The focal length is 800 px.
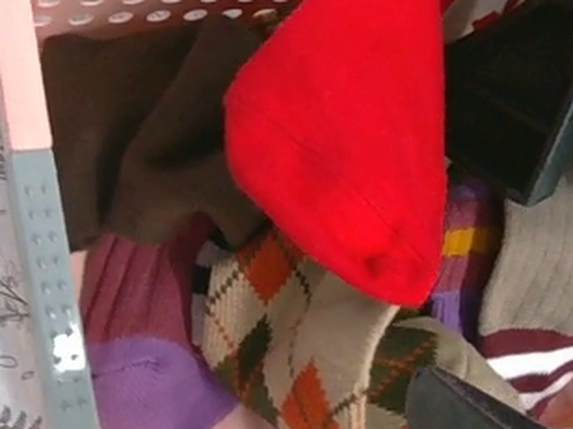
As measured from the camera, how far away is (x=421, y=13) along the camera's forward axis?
0.234 meters

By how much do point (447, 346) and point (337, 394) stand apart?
5.1 cm

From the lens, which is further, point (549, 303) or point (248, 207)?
point (549, 303)

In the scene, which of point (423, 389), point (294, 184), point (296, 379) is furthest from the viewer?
point (296, 379)

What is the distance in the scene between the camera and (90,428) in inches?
7.87

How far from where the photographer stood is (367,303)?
0.255 meters

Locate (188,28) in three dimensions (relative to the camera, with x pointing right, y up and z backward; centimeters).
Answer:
(-3.7, 6.8, -29.9)

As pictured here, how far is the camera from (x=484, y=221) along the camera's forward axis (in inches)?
11.69

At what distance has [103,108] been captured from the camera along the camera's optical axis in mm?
292

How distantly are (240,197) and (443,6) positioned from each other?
9.9cm

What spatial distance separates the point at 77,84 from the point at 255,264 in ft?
0.303

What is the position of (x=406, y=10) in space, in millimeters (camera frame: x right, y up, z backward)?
(32, 56, -231)

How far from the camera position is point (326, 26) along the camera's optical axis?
22.0cm

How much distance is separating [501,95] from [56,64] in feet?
0.503

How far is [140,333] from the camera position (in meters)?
0.274

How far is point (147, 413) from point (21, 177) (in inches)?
4.34

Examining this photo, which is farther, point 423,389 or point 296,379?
point 296,379

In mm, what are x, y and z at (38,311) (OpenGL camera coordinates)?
(-65, -25, -201)

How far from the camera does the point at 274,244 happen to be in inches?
10.98

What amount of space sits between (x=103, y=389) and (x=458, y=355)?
12.3 cm

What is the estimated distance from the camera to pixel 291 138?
21.3 centimetres

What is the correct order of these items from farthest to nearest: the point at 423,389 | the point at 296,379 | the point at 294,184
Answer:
the point at 296,379, the point at 294,184, the point at 423,389
